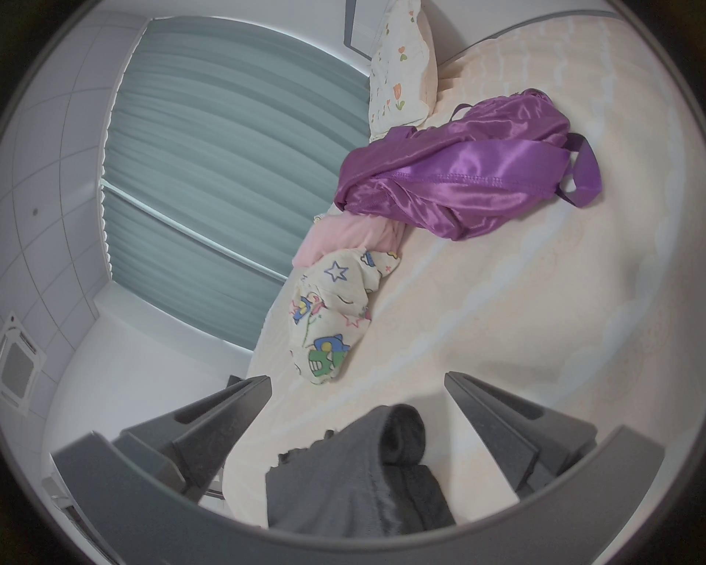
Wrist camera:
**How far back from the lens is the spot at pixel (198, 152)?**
103.7 cm

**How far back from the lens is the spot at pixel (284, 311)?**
86.5 cm

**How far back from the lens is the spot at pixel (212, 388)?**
188.8 cm

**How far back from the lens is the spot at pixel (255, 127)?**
101.6 cm

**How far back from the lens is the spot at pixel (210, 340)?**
223.9 cm

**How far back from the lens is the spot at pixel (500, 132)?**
10.3 cm

